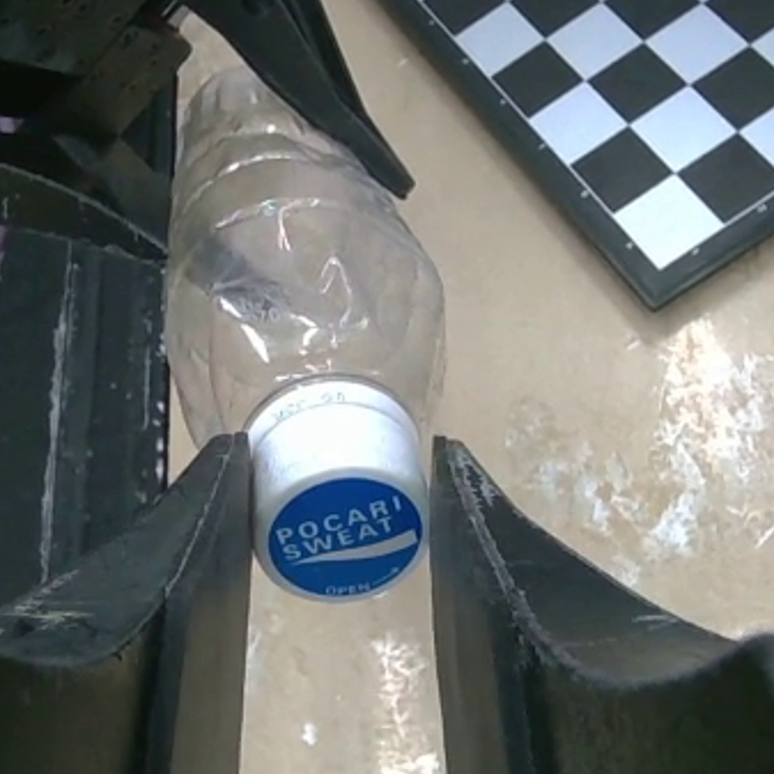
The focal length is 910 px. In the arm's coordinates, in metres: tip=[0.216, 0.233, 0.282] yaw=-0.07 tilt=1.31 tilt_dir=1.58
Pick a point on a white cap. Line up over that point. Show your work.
White cap: at (338, 446)
Spot straight below the gripper: (344, 460)
Gap right in the picture ≈ 0.002 m
Gap up in the picture ≈ -0.002 m
Picture right, in the arm's axes = (cos(yaw), sin(yaw)) = (cos(-0.07), sin(-0.07)) = (0.998, -0.070)
Picture up, in the arm's axes = (-sin(yaw), cos(yaw)) = (0.070, 0.998)
Move = gap right × picture right + gap up × picture up = 0.002 × (0.998, -0.070) + (-0.002) × (0.070, 0.998) = (0.002, -0.002) m
Goal = tip + move = (0.216, 0.233) + (0.002, -0.002) = (0.218, 0.231) m
Length of the move = √(0.002² + (-0.002)²) = 0.003 m
Lined up before the move (within 0.02 m)? 0.003 < 0.02, so yes
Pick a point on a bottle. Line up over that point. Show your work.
Bottle: at (302, 285)
Spot straight below the gripper: (344, 460)
Gap right in the picture ≈ -0.009 m
Gap up in the picture ≈ 0.034 m
Picture right, in the arm's axes = (cos(yaw), sin(yaw)) = (cos(-0.07), sin(-0.07)) = (0.998, -0.070)
Picture up, in the arm's axes = (-sin(yaw), cos(yaw)) = (0.070, 0.998)
Move = gap right × picture right + gap up × picture up = -0.009 × (0.998, -0.070) + 0.034 × (0.070, 0.998) = (-0.007, 0.035) m
Goal = tip + move = (0.216, 0.233) + (-0.007, 0.035) = (0.209, 0.268) m
Length of the move = √((-0.007)² + 0.035²) = 0.036 m
Lined up before the move (within 0.02 m)? 0.036 ≥ 0.02, so no
